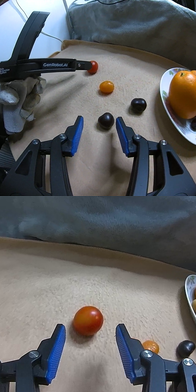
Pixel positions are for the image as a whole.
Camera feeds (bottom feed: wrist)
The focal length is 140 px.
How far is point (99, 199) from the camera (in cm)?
16.3
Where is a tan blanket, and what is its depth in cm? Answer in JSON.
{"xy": [2, 287], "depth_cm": 15.7}
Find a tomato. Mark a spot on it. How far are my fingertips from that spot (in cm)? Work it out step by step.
Where the fingertips would meet: at (90, 327), depth ~ 13.1 cm
Tomato: at (87, 320), depth ~ 13.6 cm
Ahead = object depth - fingertip depth = 13.6 - 13.1 = 0.5 cm
Right of the fingertips ~ -0.3 cm
Down from the fingertips ~ -0.5 cm
Total distance = sqrt(ahead**2 + right**2 + down**2) = sqrt(0.5**2 + (-0.3)**2 + (-0.5)**2) = 0.8 cm
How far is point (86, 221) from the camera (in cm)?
18.0
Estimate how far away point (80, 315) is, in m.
0.14
